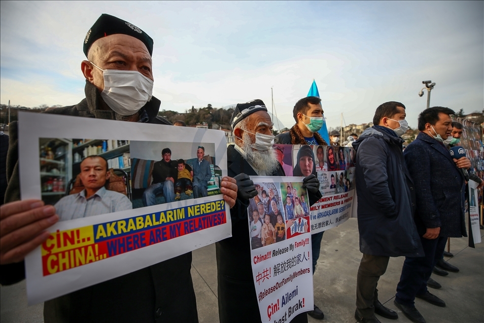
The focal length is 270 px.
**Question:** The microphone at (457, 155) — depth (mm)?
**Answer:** The microphone at (457, 155) sits 1474 mm from the camera.

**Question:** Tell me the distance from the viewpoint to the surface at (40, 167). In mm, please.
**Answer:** The surface at (40, 167) is at a depth of 493 mm.

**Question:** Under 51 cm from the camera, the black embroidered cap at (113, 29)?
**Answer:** no

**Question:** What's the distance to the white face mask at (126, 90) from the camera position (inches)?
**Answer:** The camera is separated from the white face mask at (126, 90) by 28.1 in.

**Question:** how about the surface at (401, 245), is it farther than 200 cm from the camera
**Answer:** no

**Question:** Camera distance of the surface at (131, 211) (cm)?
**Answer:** The camera is separated from the surface at (131, 211) by 57.7 cm.

